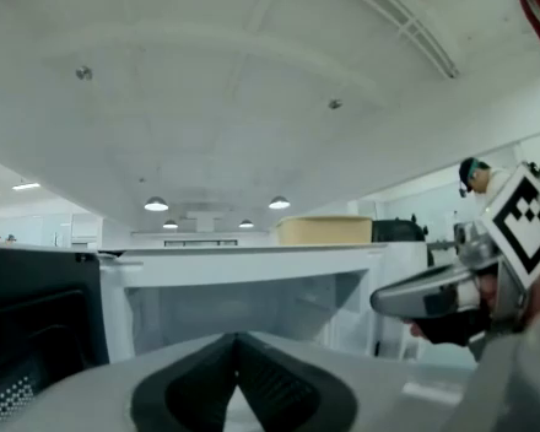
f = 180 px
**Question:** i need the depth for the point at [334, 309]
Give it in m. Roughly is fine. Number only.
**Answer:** 0.28

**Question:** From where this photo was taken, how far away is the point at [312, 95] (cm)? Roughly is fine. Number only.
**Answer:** 298

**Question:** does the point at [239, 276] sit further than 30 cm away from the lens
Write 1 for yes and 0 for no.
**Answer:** 0

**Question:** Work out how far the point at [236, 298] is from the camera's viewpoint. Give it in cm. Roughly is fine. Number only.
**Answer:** 40

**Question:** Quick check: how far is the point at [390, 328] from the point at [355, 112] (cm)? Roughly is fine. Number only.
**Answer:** 408

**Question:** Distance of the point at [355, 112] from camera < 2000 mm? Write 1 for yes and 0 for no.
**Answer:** 0

